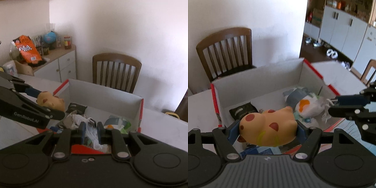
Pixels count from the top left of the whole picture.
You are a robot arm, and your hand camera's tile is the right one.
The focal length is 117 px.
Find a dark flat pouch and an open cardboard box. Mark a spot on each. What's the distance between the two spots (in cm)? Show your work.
Dark flat pouch: pixel (243, 111), depth ≈ 30.0 cm
Open cardboard box: pixel (259, 77), depth ≈ 31.7 cm
Difference in the image plane ≈ 9.8 cm
Depth difference = 31.7 − 30.0 = 1.7 cm
Total distance = √(difference in the image plane² + depth difference²) = √(9.8² + 1.7²) = 9.9 cm
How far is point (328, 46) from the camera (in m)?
2.139
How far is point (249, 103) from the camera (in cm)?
33.0
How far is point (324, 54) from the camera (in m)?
2.071
